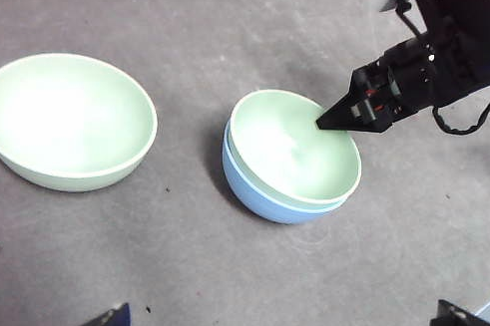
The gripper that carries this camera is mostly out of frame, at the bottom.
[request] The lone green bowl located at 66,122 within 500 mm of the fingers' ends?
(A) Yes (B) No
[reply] A
